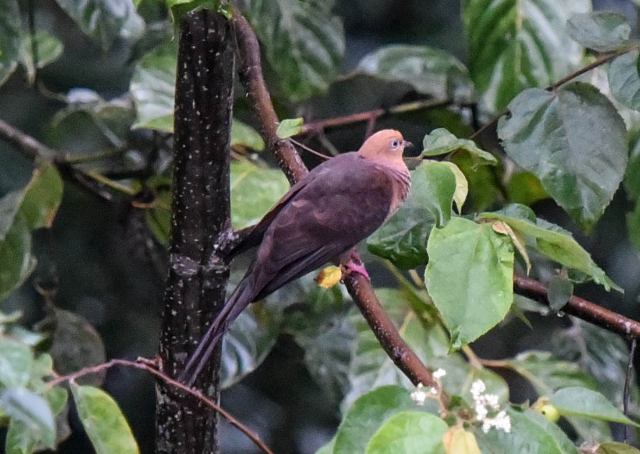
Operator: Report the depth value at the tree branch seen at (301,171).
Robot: ~1.35 metres.
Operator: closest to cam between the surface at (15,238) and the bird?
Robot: The bird.
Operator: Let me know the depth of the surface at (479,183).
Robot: ~1.96 metres.
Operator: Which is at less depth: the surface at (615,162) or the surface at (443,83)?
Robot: The surface at (615,162).
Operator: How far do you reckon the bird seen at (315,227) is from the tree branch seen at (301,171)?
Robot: ~0.08 metres.
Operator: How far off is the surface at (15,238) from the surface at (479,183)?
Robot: ~0.72 metres.
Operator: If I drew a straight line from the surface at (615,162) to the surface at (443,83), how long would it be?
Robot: ~0.67 metres.
